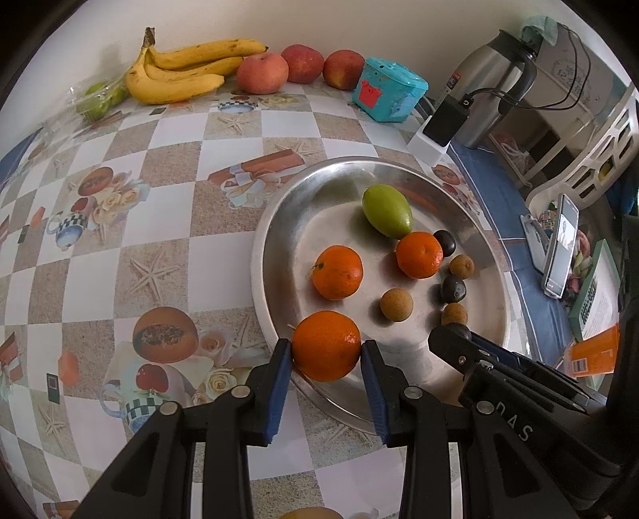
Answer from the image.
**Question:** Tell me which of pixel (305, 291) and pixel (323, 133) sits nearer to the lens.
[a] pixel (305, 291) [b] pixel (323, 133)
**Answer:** [a]

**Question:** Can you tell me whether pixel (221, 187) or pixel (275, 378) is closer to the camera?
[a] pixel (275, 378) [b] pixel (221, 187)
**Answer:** [a]

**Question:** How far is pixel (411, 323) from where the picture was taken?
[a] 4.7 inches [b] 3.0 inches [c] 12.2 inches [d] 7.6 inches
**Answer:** [d]

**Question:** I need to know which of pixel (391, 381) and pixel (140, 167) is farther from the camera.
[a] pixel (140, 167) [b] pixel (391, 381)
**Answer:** [a]

